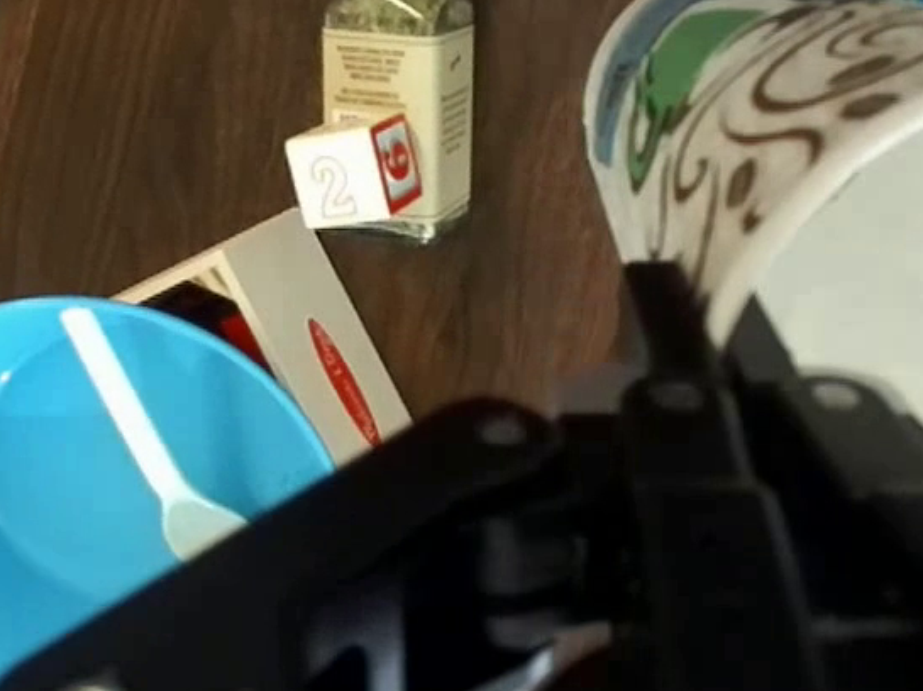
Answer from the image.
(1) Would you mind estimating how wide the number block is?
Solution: 3.9 centimeters
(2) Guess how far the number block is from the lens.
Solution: 39.0 centimeters
